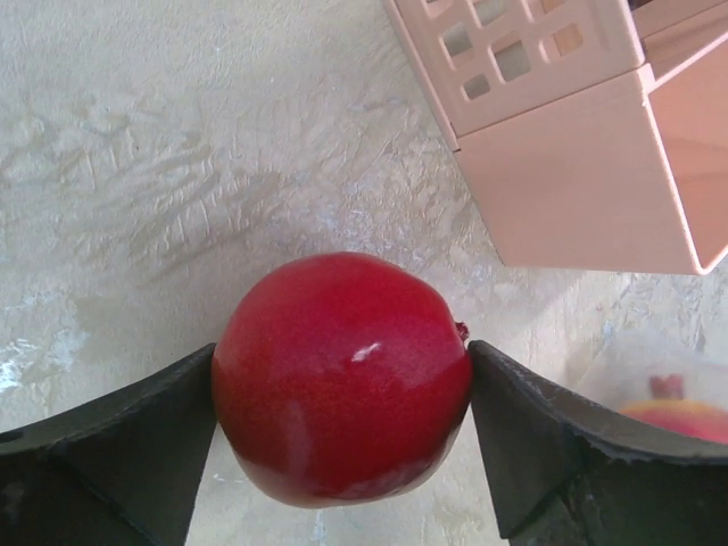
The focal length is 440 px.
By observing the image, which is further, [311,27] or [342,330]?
[311,27]

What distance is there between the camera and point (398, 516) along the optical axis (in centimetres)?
19.8

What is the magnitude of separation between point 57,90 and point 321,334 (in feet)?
0.38

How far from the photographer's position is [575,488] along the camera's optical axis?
0.07 metres

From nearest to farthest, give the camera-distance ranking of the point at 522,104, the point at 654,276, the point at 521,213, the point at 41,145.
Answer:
the point at 41,145 → the point at 522,104 → the point at 521,213 → the point at 654,276

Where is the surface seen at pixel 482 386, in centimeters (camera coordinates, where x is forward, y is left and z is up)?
(13.0, -3.3, -3.2)

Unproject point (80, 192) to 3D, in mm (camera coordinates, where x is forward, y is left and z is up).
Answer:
(140, 93, 27)

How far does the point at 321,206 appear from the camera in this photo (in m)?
0.17

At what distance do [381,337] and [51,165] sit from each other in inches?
4.60

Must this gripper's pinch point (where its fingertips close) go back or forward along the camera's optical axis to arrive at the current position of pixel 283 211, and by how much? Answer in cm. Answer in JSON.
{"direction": "forward", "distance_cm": 2.1}

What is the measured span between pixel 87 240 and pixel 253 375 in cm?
8.0

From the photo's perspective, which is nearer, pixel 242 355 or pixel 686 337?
pixel 242 355

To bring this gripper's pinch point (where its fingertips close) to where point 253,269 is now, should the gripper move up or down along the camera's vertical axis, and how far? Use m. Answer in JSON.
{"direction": "up", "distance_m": 0.028}

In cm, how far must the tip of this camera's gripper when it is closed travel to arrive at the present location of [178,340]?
5.9

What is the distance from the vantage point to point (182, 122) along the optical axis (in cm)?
15.2

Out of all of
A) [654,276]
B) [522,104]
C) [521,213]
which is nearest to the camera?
[522,104]

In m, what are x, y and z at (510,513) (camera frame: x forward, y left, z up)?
(0.106, -0.034, -0.057)

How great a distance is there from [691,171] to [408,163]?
0.13m

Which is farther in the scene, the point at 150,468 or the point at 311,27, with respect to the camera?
the point at 311,27

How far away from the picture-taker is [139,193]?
5.80 inches

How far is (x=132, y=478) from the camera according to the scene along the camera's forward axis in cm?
8.8

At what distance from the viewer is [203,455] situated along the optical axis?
0.415 feet

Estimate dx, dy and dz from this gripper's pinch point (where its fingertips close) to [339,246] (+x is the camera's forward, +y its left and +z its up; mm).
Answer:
(31, 4, 37)

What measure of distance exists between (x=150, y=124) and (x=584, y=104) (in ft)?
0.46

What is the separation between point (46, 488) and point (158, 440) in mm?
35

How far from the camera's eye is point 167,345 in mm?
153

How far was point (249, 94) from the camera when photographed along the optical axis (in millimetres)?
161
